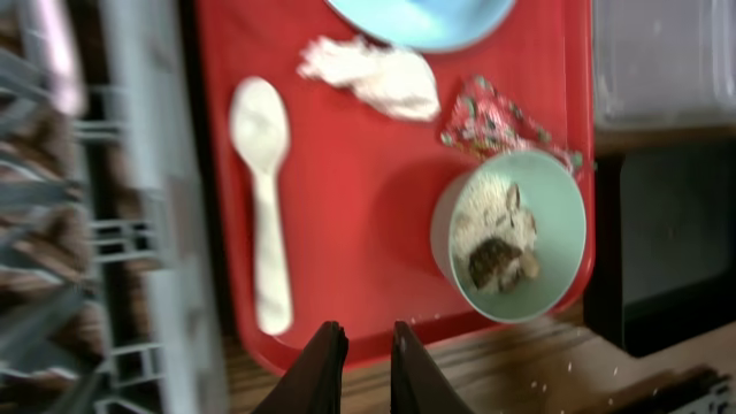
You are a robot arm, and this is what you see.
- Is the gripper to the left of the white spoon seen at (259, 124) in the image? Return JSON.
- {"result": false}
- left or right for the light blue bowl seen at (422, 24)
Return JSON.
- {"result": "right"}
- Forward gap along the gripper's axis between gripper tips and the light blue bowl seen at (422, 24), in centimetres? Return JSON.
- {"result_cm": 21.9}
- Tell me the along-axis distance from the gripper's tips to the white spoon. (Unit: centimetres) Return JSON.
- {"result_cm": 15.4}
